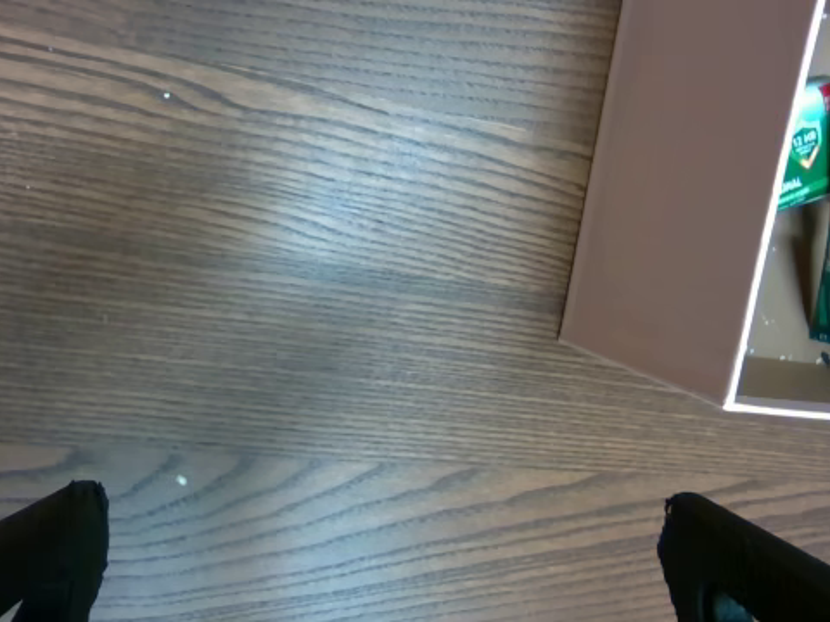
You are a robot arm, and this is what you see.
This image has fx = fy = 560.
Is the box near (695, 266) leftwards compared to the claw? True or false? False
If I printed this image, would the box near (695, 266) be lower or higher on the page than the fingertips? Higher
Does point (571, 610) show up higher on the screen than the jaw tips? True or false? False
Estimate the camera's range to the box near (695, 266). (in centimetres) 19.7
